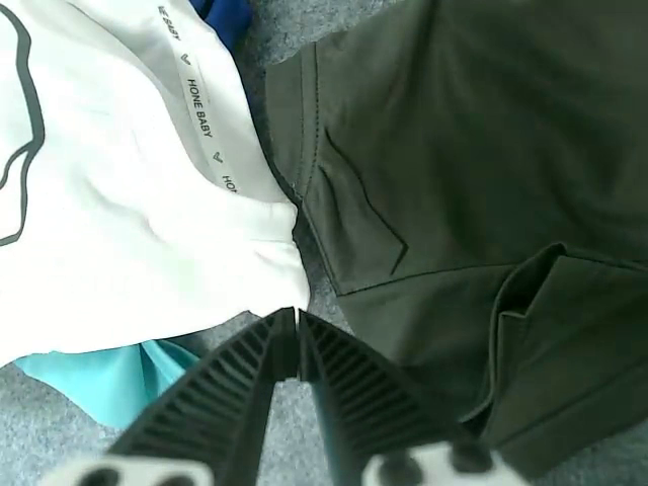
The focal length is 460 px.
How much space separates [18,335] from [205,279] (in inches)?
3.90

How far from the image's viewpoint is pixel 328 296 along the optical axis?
0.230m

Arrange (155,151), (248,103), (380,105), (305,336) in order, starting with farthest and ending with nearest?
(248,103) → (380,105) → (155,151) → (305,336)

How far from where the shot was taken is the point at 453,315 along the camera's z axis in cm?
20.9

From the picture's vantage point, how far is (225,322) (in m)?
0.242

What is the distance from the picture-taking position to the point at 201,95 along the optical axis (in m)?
0.212

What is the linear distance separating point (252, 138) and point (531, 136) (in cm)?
12.9

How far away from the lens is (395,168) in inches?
8.43

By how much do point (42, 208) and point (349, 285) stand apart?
0.440 feet

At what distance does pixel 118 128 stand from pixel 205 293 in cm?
7.9

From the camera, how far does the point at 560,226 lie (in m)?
0.202

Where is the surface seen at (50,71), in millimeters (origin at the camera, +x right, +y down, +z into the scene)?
(-108, -68, 181)

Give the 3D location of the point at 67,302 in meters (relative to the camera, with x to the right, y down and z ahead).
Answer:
(-0.114, 0.026, 0.205)

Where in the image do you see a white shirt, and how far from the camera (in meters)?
[112, 203], 0.191 meters

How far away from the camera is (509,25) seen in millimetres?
202

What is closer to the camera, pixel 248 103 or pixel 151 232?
pixel 151 232

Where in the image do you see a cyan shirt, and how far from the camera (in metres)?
[112, 376], 0.232 metres

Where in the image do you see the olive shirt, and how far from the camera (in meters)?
[456,152], 0.213 meters

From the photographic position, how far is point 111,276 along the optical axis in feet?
0.658

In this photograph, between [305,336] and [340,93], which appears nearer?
[305,336]
